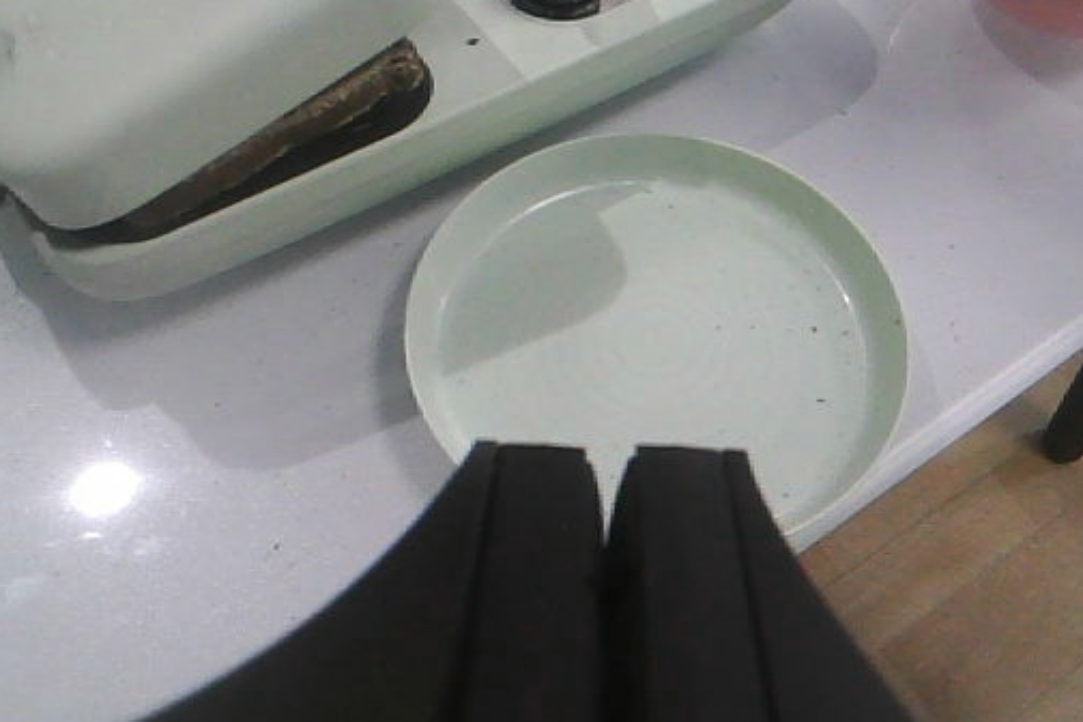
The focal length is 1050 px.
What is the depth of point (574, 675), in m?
0.078
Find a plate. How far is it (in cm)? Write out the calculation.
Location: (626, 291)
Edges: (417, 273), (905, 367)
Size in the image = sqrt((905 - 417)^2 + (367 - 273)^2) = 497 px
True size ≈ 18.3 cm
Depth = focal length * true size / size in the image = 1050 * 18.3 / 497 = 38.7 cm
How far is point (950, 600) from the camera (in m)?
1.164
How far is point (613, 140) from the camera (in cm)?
43.6
